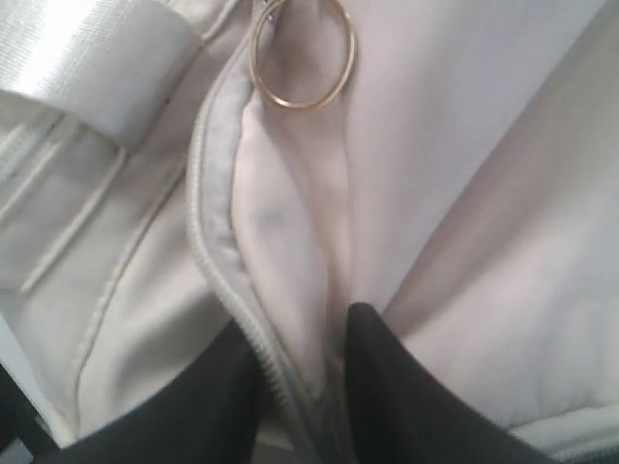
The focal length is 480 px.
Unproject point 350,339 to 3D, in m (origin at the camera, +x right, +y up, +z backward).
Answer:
(0.010, -0.029, -0.109)

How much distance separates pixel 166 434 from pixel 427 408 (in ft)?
0.127

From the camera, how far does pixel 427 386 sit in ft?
0.267

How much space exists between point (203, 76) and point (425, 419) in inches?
4.04

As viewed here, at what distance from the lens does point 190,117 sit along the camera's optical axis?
0.133m

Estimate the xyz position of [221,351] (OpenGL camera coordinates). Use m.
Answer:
(-0.016, -0.026, -0.089)

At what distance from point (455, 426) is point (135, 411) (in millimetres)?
46

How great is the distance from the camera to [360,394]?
98 mm

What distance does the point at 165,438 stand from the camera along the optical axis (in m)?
0.062

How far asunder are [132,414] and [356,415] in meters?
0.051

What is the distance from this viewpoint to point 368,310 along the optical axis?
0.370 feet

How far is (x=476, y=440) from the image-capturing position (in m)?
0.066

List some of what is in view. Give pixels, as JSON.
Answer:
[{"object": "ring", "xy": [301, 52]}]

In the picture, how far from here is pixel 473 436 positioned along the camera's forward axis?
0.219ft

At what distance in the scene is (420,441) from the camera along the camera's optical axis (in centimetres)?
6.4
